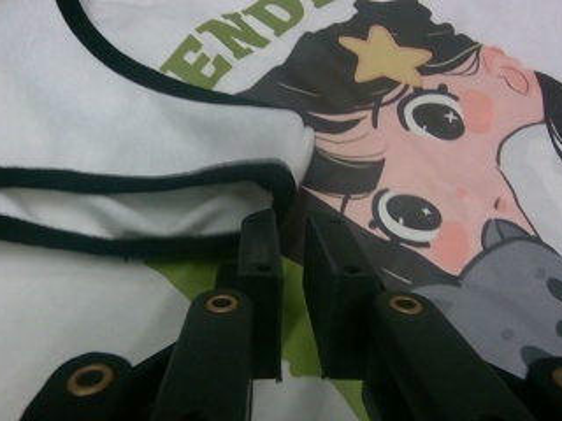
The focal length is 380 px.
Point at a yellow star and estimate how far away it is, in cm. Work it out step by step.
Location: (389, 60)
Edge pixels: (352, 52), (431, 57)
Apparent size = √((431 - 352)² + (57 - 52)²) = 79 px
Actual size ≈ 3.3 cm
Depth = focal length × actual size / apparent size = 380 × 3.3 / 79 = 15.9 cm
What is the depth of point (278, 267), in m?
0.08
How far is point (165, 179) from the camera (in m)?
0.13
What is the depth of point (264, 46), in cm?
16.1
